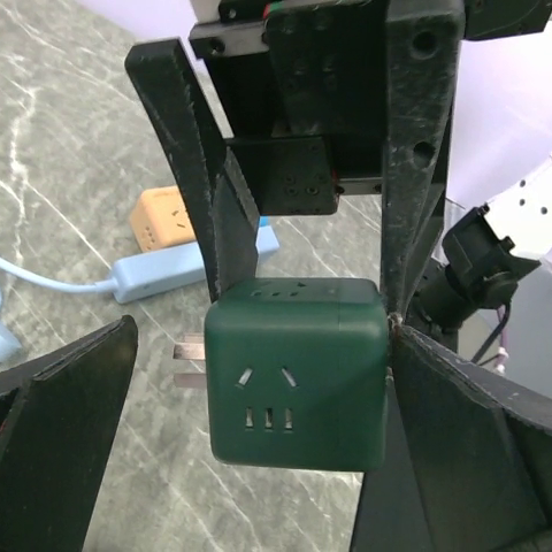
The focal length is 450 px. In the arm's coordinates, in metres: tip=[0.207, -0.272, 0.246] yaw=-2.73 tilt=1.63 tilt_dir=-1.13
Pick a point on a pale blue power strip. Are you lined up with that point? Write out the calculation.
Pale blue power strip: pixel (152, 273)
Spot straight below the gripper: (262, 332)
Offset right in the picture ≈ -0.043 m
Offset up in the picture ≈ 0.175 m
Picture right, in the arm's axes = (cos(yaw), sin(yaw)) = (cos(-2.73), sin(-2.73)) = (-0.916, -0.400)
Picture up, in the arm's axes = (-sin(yaw), cos(yaw)) = (0.400, -0.916)
Move = offset right · picture right + offset up · picture up = -0.043 · (-0.916, -0.400) + 0.175 · (0.400, -0.916) = (0.109, -0.143) m
Target = tip + move = (0.207, -0.272) + (0.109, -0.143) = (0.316, -0.415) m
Length of the move = √(0.109² + (-0.143)²) = 0.180 m
Lined up (within 0.02 m)? 0.180 ≥ 0.02, so no
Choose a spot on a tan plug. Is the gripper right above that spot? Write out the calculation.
Tan plug: pixel (160, 221)
Spot straight below the gripper: (262, 332)
Offset right in the picture ≈ -0.048 m
Offset up in the picture ≈ 0.223 m
Picture right, in the arm's axes = (cos(yaw), sin(yaw)) = (cos(-2.73), sin(-2.73)) = (-0.916, -0.400)
Picture up, in the arm's axes = (-sin(yaw), cos(yaw)) = (0.400, -0.916)
Move = offset right · picture right + offset up · picture up = -0.048 · (-0.916, -0.400) + 0.223 · (0.400, -0.916) = (0.133, -0.185) m
Target = tip + move = (0.207, -0.272) + (0.133, -0.185) = (0.340, -0.457) m
Length of the move = √(0.133² + (-0.185)²) = 0.228 m
Lined up (within 0.02 m)? 0.228 ≥ 0.02, so no
